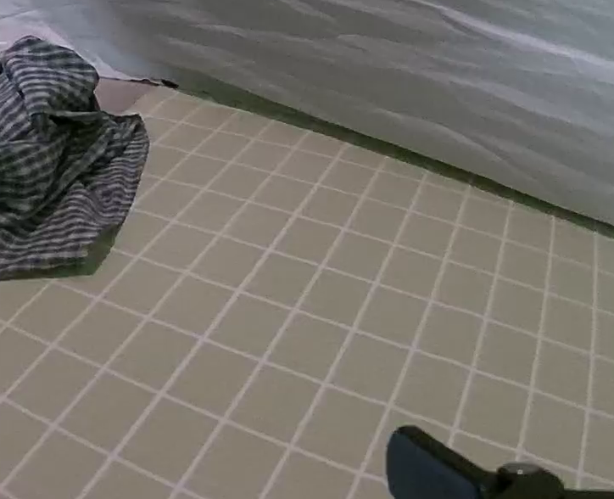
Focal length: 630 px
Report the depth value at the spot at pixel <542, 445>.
approximately 0.316 meters

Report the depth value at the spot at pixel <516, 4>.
approximately 0.397 meters

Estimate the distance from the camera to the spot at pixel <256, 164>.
approximately 0.514 meters

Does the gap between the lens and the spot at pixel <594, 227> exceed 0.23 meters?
yep

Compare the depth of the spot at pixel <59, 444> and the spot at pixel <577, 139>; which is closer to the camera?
the spot at pixel <59, 444>

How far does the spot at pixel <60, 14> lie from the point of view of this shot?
approximately 0.629 meters

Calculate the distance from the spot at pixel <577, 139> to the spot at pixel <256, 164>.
approximately 0.257 meters

